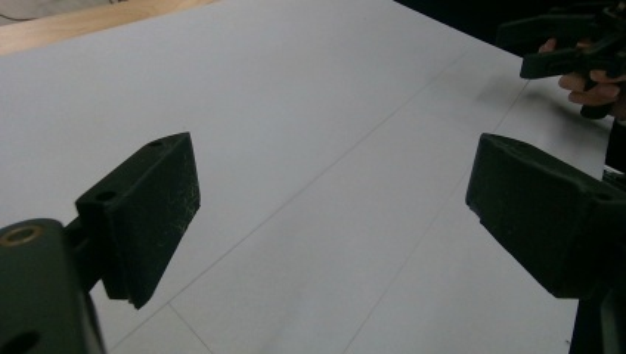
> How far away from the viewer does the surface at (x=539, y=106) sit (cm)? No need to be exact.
From the viewpoint of this photo, the surface at (x=539, y=106) is 40 centimeters away.
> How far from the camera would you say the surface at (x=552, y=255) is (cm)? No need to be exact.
The surface at (x=552, y=255) lies at roughly 7 centimeters from the camera.
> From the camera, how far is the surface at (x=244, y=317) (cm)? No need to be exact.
Measured from the camera, the surface at (x=244, y=317) is 18 centimeters away.
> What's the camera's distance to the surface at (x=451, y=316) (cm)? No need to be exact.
Relative to the camera, the surface at (x=451, y=316) sits at a depth of 20 centimeters.
